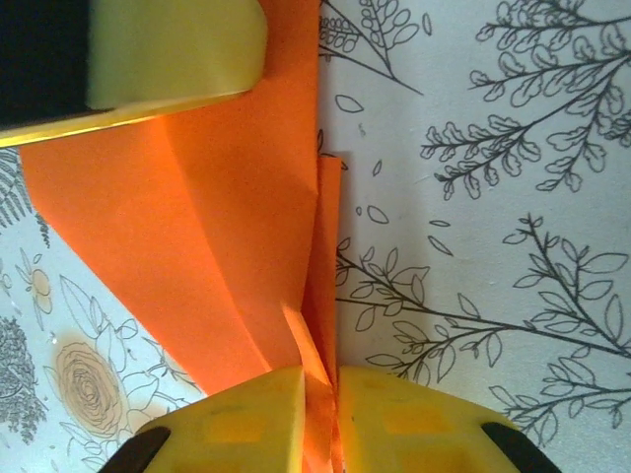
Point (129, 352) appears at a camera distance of 5.0 in.
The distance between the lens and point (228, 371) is 4.2 in.
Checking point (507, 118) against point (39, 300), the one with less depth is point (507, 118).
